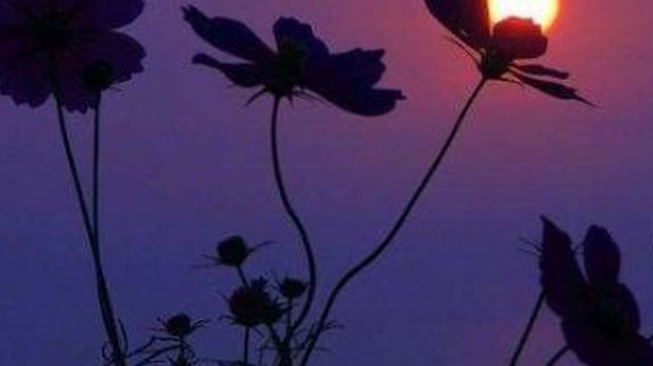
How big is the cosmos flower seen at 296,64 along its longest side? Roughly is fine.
82 mm
